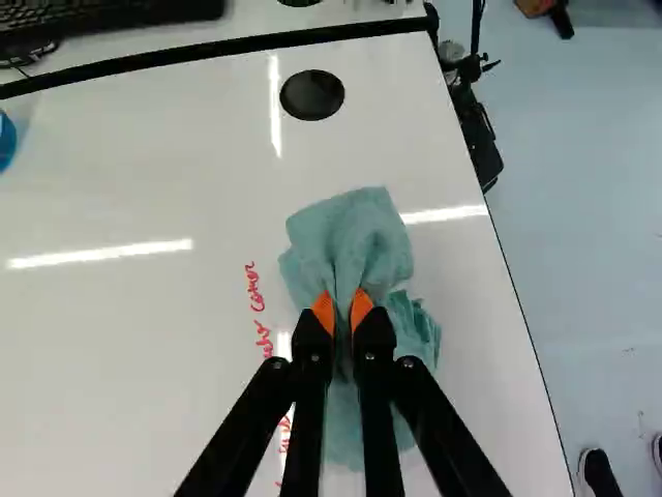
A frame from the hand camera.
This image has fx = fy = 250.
I need to know which is nearer the camera, the green towel @ <352, 240> or the spot at <89, 112>.
The green towel @ <352, 240>
I need to know which is nearer the camera, the spot at <87, 130> or the spot at <596, 315>.
The spot at <87, 130>
I need to know which is nearer the camera, the spot at <508, 45> or the spot at <288, 71>.
The spot at <288, 71>
